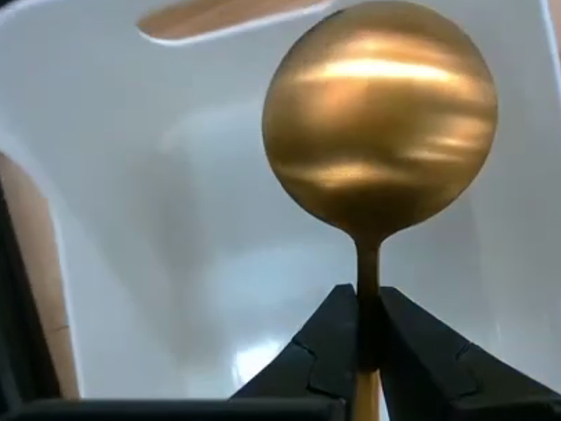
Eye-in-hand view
- camera distance: the surface at (132, 238) less than the gold spoon at (377, 115)? Return a boolean.
- false
- camera distance: the surface at (172, 353) less than the surface at (284, 108)? Return a boolean.
- false
- camera distance: the surface at (32, 392) less than the surface at (11, 93)? Return a boolean.
- false
- camera distance: the surface at (416, 9) less than the surface at (128, 326)? Return a boolean.
- true
- In the actual world, the surface at (284, 108) is how far from the gold spoon at (377, 115) (mm)? Roughly is fine.
- ~19 mm
